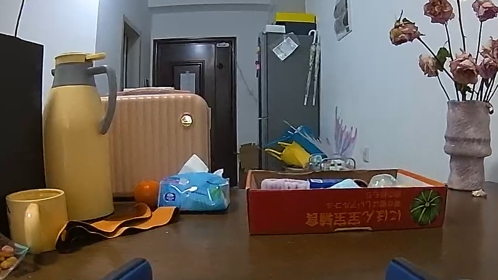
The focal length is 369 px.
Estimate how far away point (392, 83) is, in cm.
184.6
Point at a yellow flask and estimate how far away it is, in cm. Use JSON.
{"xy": [78, 138], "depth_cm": 58.8}
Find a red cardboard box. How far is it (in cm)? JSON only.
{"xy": [346, 219], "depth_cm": 55.3}
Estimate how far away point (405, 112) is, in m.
1.72
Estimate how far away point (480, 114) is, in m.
0.84
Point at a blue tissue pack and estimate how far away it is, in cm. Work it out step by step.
Position in the image: (194, 191)
Edge pixels: (159, 192), (228, 192)
Apparent size = 228 - 159 = 69 px
Actual size ~ 13.4 cm
Depth = focal length * actual size / apparent size = 369 * 13.4 / 69 = 71.7 cm
